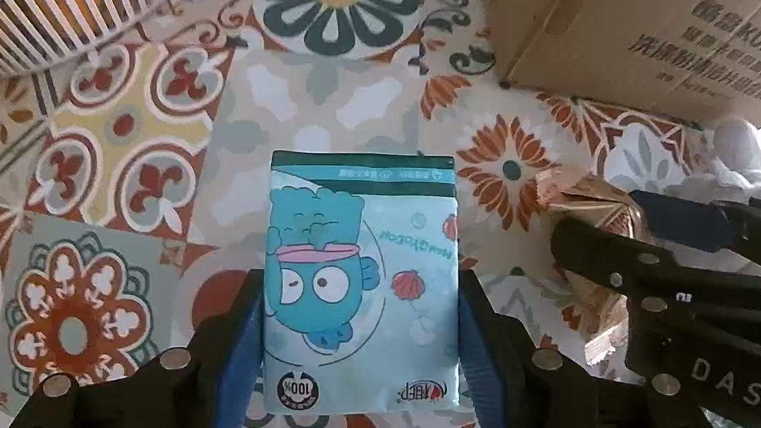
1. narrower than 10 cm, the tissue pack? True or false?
true
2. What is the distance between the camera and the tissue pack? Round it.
10 cm from the camera.
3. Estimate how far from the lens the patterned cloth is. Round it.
It's roughly 17 cm from the lens.
